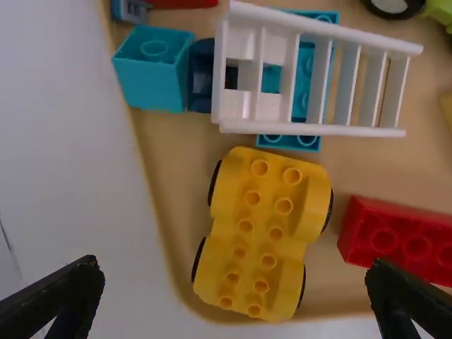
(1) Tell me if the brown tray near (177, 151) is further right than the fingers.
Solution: no
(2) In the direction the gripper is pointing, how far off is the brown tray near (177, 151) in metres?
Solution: 0.088 m
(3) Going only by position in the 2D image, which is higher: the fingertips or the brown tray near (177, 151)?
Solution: the brown tray near (177, 151)
